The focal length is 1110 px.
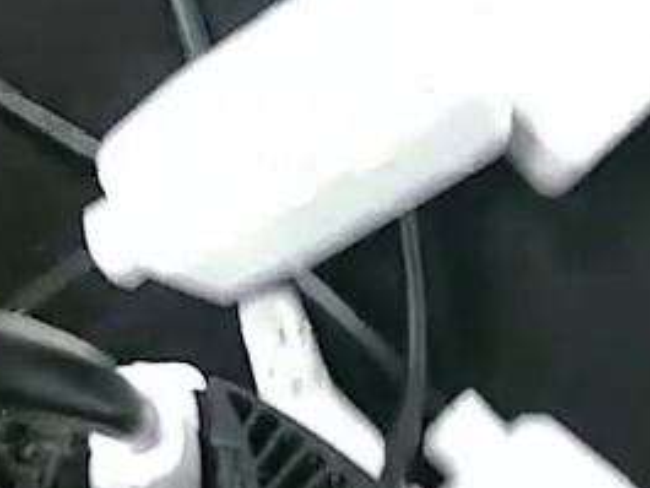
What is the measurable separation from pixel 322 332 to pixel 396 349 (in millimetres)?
11

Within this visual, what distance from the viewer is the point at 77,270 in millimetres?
171

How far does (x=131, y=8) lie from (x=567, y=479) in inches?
3.80

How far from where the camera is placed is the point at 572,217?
17.4 cm

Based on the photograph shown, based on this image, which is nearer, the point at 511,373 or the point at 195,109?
the point at 195,109

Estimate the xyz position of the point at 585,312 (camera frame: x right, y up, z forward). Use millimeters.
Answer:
(39, -10, 172)

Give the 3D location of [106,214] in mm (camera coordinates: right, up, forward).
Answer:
(-29, 4, 145)

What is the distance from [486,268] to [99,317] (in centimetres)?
6.0

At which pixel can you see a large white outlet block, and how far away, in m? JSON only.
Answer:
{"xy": [396, 109], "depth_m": 0.135}

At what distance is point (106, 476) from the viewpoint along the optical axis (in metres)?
0.116

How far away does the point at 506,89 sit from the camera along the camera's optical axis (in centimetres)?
15.5

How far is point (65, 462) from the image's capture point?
115mm

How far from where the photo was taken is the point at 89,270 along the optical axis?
0.171 metres

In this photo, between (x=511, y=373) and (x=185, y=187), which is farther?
(x=511, y=373)

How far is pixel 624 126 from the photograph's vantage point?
0.511 feet

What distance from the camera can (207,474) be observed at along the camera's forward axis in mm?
122
